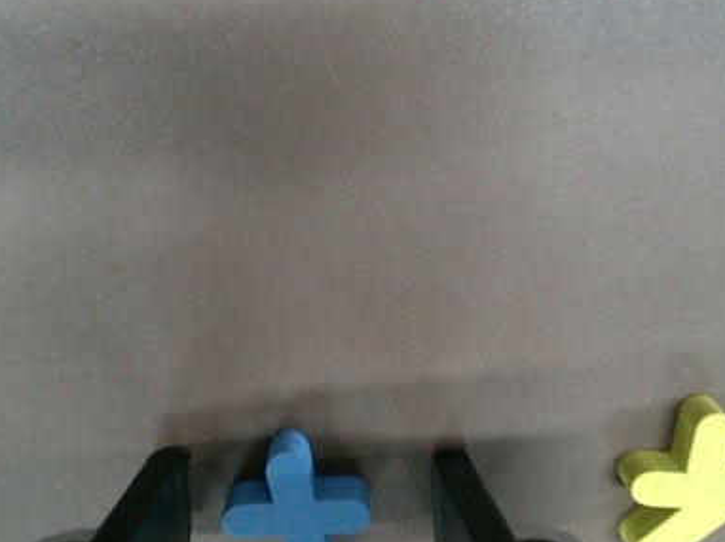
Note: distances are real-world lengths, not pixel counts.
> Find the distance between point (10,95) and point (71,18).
about 1.8 cm
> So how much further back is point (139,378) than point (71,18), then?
about 2.5 cm
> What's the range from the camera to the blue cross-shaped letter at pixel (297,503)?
about 14.9 cm
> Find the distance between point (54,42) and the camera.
about 12.5 cm
